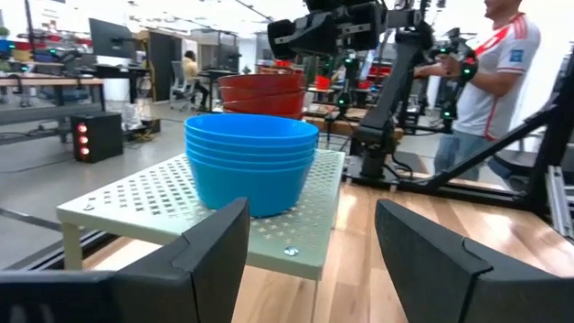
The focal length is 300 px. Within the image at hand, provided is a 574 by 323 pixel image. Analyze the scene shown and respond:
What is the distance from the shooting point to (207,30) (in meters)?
4.93

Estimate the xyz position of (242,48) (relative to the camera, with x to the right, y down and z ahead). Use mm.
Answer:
(-737, -1884, 4929)

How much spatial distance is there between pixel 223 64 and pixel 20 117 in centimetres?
288.6

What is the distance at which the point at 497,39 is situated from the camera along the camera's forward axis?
134.4 centimetres

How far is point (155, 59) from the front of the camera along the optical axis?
5.03 metres

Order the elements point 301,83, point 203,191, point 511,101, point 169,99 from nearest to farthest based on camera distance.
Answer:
point 203,191, point 301,83, point 511,101, point 169,99

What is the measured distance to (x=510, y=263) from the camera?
0.203 feet

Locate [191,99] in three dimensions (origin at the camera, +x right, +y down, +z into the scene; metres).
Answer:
(-1.829, -1.190, 5.688)

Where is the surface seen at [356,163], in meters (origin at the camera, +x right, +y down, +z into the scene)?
(0.201, 0.005, 0.861)

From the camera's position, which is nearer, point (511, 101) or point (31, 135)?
point (511, 101)

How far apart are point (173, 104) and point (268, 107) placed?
5.70m

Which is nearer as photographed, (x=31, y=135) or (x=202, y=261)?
(x=202, y=261)

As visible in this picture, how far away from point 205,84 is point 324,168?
5588 millimetres

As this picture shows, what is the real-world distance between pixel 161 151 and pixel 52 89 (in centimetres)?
137.8

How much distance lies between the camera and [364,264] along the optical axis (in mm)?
449

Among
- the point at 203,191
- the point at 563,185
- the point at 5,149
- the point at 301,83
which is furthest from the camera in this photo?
the point at 5,149

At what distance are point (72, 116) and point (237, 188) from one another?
149.86 inches

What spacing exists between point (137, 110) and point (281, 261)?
4.88 meters

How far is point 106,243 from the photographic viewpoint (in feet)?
1.37

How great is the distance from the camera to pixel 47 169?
9.954 ft

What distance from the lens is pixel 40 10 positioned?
3.68 metres

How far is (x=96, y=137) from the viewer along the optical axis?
333.0cm
